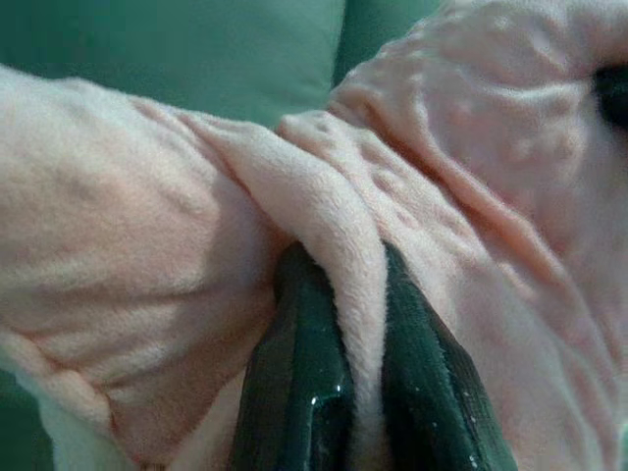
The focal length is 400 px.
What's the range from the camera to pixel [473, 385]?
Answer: about 6.1 cm
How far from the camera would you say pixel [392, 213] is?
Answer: about 11.1 cm
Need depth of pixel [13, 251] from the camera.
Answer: about 7.2 cm
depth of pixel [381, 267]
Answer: about 7.0 cm
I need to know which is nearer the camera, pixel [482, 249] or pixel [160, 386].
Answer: pixel [160, 386]
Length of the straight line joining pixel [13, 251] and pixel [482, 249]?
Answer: about 11.5 cm
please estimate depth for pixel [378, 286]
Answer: about 6.7 cm
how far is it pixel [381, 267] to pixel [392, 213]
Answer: about 4.3 cm
